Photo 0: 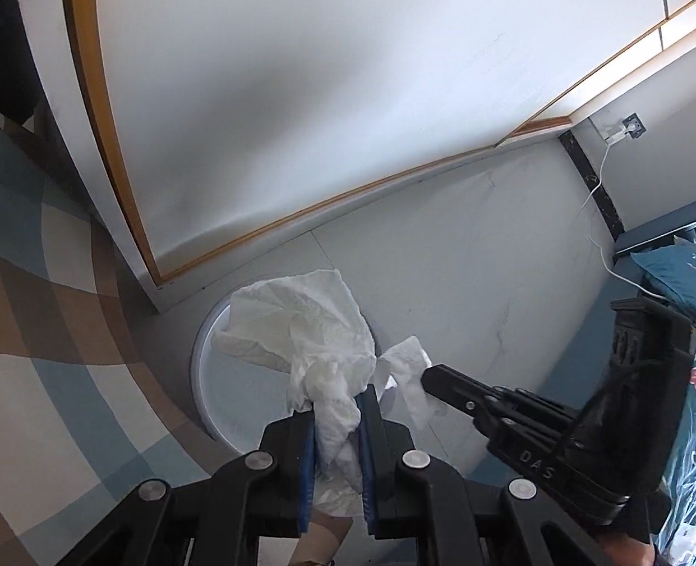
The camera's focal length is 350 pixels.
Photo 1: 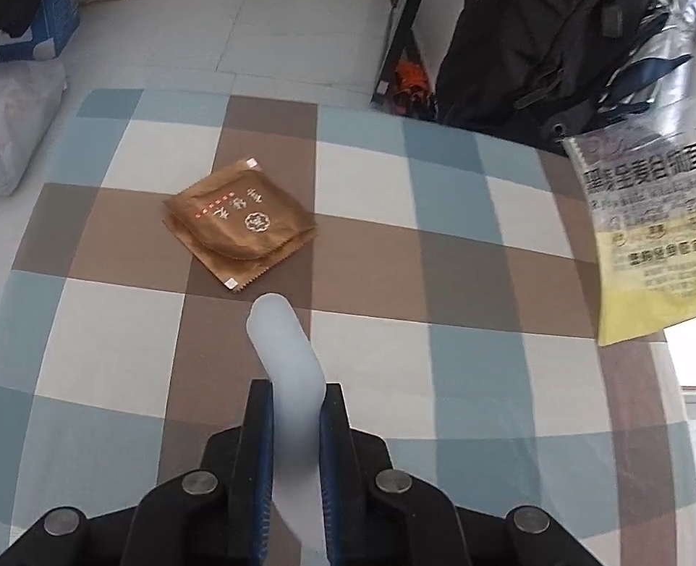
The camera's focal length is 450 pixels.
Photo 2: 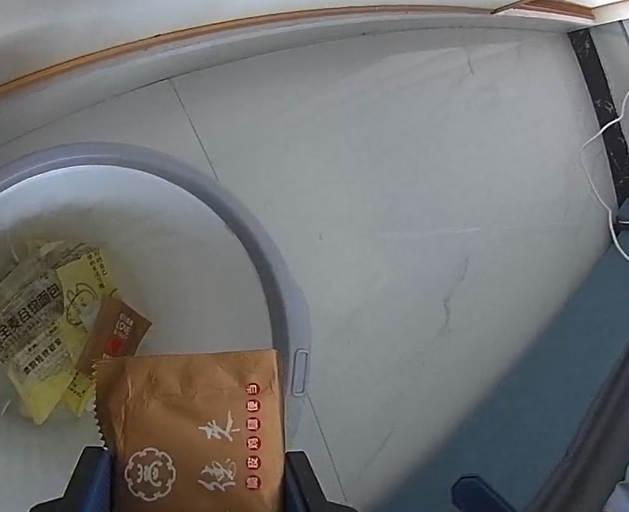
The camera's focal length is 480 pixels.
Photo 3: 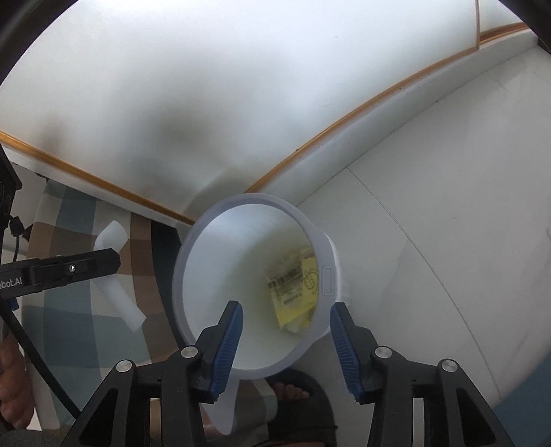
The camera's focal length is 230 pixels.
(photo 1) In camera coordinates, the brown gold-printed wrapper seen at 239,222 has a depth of 23.0cm.
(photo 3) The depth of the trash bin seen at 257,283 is 40.2cm.
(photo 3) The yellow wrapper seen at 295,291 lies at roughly 37.3cm from the camera.
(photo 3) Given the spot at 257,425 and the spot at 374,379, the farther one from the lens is the spot at 257,425.
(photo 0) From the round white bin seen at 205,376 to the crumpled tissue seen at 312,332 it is 22.0cm.
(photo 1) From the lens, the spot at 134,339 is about 19.2cm away.
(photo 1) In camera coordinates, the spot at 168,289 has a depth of 20.9cm.
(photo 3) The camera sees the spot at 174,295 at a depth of 26.6cm.
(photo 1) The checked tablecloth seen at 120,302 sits 19.8cm from the camera.
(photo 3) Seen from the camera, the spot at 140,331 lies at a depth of 21.6cm.
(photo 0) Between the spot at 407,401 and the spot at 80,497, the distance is 17.1cm.
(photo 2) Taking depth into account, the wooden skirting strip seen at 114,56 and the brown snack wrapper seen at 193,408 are 29.6cm apart.
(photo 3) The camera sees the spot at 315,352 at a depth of 37.8cm.
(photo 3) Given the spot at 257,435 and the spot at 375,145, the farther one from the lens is the spot at 375,145.
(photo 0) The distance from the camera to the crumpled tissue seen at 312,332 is 12.0cm.
